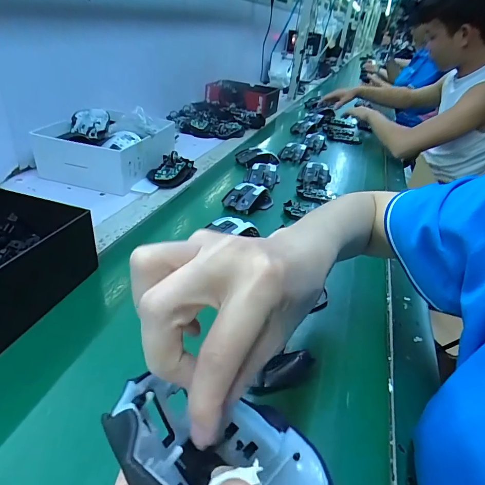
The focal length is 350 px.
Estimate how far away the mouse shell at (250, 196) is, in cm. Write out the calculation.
Edge pixels: (222, 204), (269, 192)
True span ~ 9.4 cm
Apparent span = sqrt((269 - 222)**2 + (204 - 192)**2) = 49 px
Depth = focal length * true span / apparent span = 350 * 9.4 / 49 = 67.1 cm
